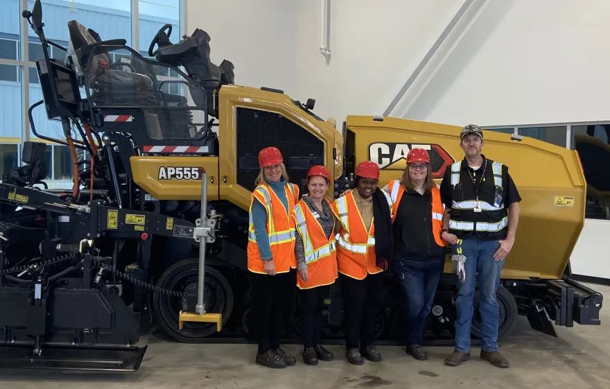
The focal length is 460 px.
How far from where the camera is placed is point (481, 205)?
3.54m

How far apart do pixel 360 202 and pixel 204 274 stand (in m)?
1.41

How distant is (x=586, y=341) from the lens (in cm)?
437

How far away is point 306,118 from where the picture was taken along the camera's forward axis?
3.90 metres

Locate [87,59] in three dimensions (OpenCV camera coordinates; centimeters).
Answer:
(-183, -113, 389)

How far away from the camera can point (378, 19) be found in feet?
28.3

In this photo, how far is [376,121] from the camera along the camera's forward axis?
4285 mm

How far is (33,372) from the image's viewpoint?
3.44 m

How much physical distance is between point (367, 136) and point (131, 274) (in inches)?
94.8

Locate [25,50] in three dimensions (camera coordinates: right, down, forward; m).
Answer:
(-5.00, -2.58, 8.27)

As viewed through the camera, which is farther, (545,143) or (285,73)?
(285,73)

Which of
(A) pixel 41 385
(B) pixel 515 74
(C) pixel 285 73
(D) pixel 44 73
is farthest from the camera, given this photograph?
(C) pixel 285 73

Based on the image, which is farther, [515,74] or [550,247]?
[515,74]

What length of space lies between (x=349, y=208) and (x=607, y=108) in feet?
16.4

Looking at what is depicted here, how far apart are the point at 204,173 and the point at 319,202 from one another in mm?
917

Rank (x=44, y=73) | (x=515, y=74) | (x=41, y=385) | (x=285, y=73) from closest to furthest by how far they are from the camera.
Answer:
(x=41, y=385) < (x=44, y=73) < (x=515, y=74) < (x=285, y=73)

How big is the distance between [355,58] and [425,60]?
1.54 meters

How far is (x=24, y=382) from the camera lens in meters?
3.29

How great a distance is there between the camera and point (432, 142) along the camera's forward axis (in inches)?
168

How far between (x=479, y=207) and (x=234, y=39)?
7.25 m

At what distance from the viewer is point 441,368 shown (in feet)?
12.0

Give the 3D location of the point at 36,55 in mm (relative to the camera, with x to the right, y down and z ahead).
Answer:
(-4986, -2586, 8594)
